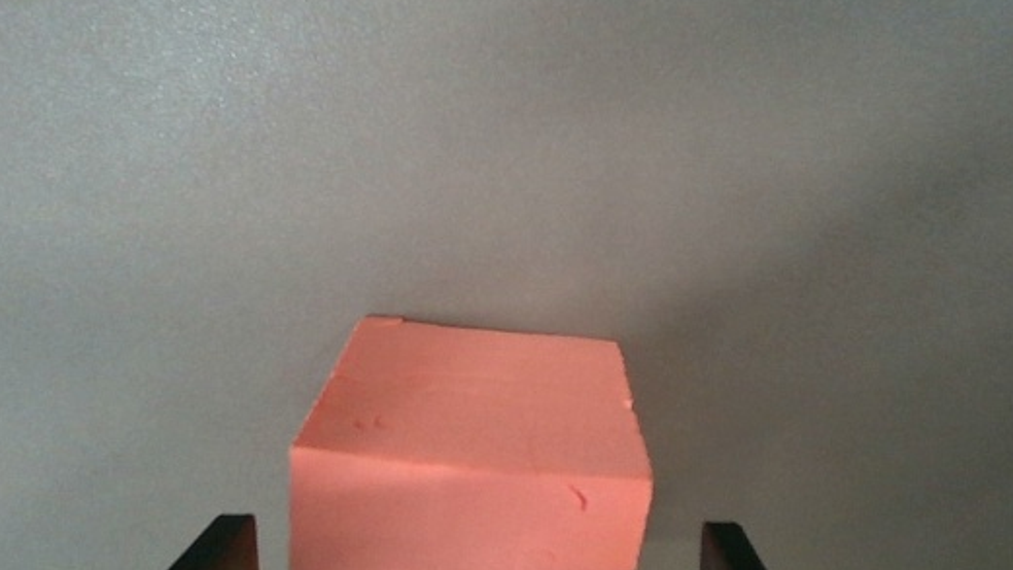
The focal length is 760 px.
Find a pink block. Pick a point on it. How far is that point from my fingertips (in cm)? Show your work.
Where the fingertips would meet: at (479, 560), depth ~ 16.4 cm
Pink block: at (471, 469), depth ~ 12.3 cm
Forward = object depth - fingertip depth = 12.3 - 16.4 = -4.1 cm
Right of the fingertips ~ 0.1 cm
Down from the fingertips ~ -3.0 cm
Total distance = sqrt(forward**2 + right**2 + down**2) = sqrt((-4.1)**2 + 0.1**2 + (-3.0)**2) = 5.1 cm
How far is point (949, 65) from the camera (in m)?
0.16
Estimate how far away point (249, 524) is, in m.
0.15
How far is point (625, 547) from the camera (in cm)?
12.7
